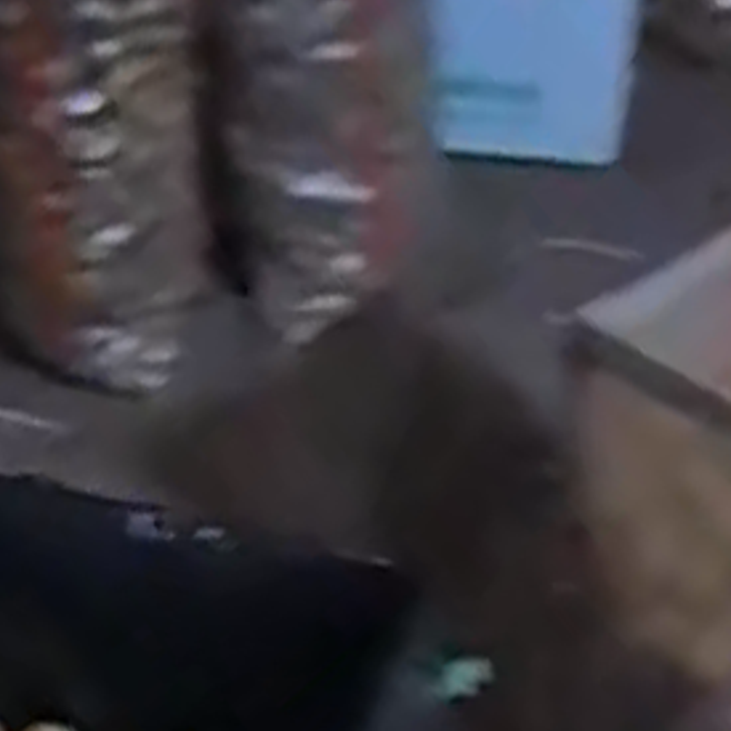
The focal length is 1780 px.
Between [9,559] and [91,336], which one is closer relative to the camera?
[9,559]

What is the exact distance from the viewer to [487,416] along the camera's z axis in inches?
81.29

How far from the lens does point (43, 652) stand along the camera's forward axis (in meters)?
1.07

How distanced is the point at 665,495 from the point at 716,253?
19.2cm

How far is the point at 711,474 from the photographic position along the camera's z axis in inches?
50.74

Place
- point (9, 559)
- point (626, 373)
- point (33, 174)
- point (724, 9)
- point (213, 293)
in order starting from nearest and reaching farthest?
1. point (9, 559)
2. point (626, 373)
3. point (33, 174)
4. point (213, 293)
5. point (724, 9)

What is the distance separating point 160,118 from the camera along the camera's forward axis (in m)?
2.02

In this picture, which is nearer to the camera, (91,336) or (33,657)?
(33,657)

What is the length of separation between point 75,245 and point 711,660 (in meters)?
0.87

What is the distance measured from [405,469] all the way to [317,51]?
0.49 metres

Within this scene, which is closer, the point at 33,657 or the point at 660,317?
the point at 33,657

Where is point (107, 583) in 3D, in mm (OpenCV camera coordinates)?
(-155, 131, 1056)

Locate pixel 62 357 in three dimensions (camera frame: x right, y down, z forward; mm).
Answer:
(-346, -9, 2014)

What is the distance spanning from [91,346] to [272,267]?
0.23 metres

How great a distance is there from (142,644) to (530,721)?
0.56 meters

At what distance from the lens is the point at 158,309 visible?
2061mm

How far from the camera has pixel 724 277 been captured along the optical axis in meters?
1.33

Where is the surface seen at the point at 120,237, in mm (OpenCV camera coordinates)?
(-261, -136, 1894)

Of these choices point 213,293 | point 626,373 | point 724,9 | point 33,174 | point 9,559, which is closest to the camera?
point 9,559

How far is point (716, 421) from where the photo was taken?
4.169ft

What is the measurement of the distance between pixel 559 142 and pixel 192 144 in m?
0.73

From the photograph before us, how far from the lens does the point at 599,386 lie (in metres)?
1.23

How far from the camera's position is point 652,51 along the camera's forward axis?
2.56m
